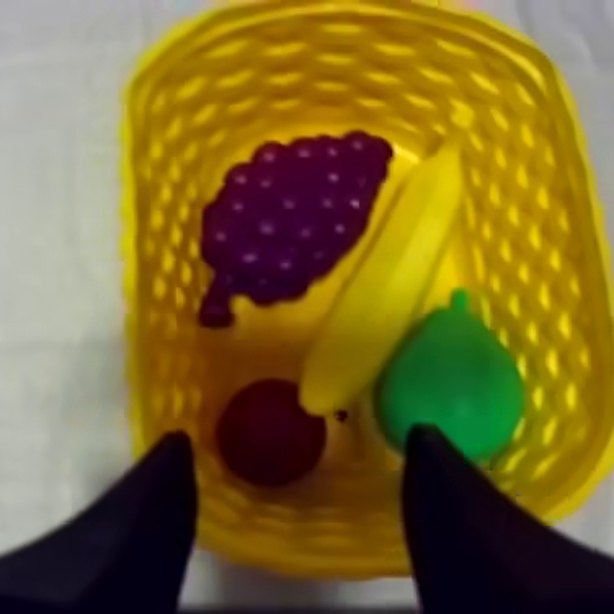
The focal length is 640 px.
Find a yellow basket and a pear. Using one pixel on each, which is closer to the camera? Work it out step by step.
Yellow basket: at (154, 245), depth ≈ 23.0 cm
Pear: at (453, 384), depth ≈ 25.7 cm
Comparison: 23.0 < 25.7
Closer: yellow basket
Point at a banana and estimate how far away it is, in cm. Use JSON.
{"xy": [387, 278], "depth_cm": 28.6}
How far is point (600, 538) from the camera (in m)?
0.308
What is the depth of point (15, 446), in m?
0.287
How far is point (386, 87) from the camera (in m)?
0.296
